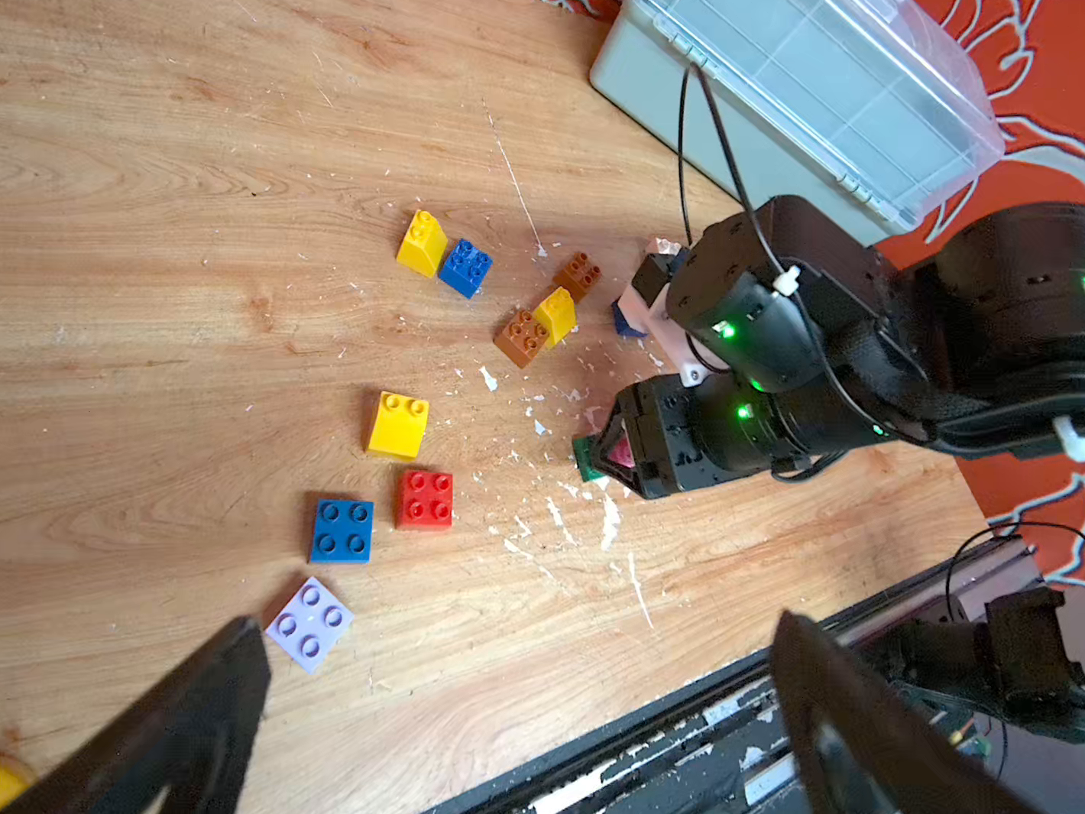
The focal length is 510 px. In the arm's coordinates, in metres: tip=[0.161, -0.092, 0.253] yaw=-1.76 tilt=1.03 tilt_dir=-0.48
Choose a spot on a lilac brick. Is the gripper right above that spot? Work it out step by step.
Lilac brick: pixel (310, 623)
Going straight down, the gripper lands at: (334, 641)
Gap right in the image ≈ -0.013 m
Gap up in the image ≈ 0.008 m
Image right, in the arm's axes = (cos(yaw), sin(yaw)) = (cos(-1.76), sin(-1.76)) = (-0.188, -0.982)
Image up, in the arm's axes = (-sin(yaw), cos(yaw)) = (0.982, -0.188)
Move = gap right * image right + gap up * image up = -0.013 * (-0.188, -0.982) + 0.008 * (0.982, -0.188) = (0.010, 0.011) m
Target = tip + move = (0.161, -0.092) + (0.010, 0.011) = (0.171, -0.081) m
Distance to move = sqrt(0.010^2 + 0.011^2) = 0.015 m
Lined up (within 0.02 m)? 0.015 < 0.02, so yes
